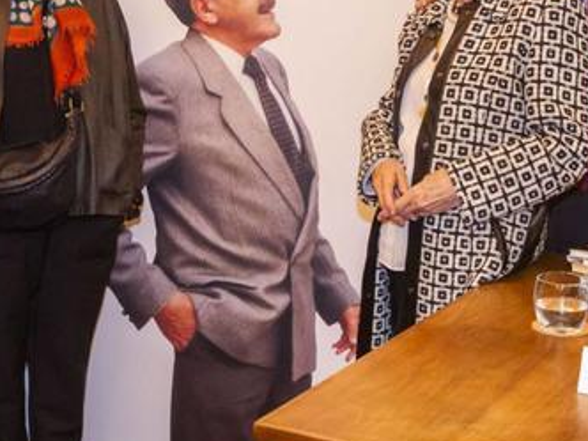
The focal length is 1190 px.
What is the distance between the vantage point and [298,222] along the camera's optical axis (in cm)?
326

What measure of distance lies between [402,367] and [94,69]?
1510 mm

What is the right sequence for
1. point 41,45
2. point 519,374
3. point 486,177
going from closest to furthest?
point 519,374 < point 486,177 < point 41,45

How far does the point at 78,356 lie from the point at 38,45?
0.82 m

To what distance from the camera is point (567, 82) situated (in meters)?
2.31

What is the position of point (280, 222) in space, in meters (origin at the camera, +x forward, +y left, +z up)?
(3.24, 0.04, 0.00)

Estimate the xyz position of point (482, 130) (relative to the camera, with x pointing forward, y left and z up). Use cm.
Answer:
(233, -37, 18)

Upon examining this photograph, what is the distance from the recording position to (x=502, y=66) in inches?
91.1

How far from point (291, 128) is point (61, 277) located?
0.73 meters

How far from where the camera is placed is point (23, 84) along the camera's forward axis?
2878 mm

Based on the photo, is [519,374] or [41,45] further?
[41,45]

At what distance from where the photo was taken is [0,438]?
3.04m

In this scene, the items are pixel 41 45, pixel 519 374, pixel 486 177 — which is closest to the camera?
pixel 519 374

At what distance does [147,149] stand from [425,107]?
108cm

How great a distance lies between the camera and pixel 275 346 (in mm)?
3283

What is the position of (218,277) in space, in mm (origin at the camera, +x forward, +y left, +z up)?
(3269, 206, -153)

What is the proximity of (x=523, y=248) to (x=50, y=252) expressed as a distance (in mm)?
1260

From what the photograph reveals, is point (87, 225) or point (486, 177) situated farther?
point (87, 225)

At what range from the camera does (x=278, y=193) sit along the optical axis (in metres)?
3.23

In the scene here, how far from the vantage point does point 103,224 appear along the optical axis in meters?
3.06

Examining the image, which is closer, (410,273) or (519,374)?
(519,374)

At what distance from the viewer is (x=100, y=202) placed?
2992 mm

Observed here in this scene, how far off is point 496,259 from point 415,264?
0.54ft
